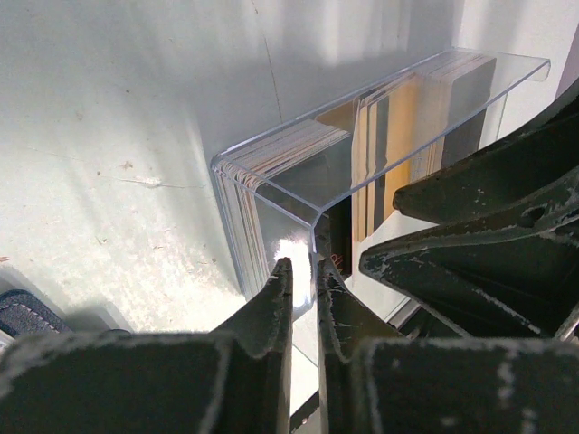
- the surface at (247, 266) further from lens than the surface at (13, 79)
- yes
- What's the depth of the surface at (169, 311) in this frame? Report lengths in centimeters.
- 18.0 centimeters
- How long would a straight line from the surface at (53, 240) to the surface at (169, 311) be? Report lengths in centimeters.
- 6.3 centimeters
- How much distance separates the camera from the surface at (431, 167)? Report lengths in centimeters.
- 25.3 centimeters
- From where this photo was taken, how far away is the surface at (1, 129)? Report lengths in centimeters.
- 11.2 centimeters
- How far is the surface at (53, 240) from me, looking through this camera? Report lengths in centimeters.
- 13.3 centimeters
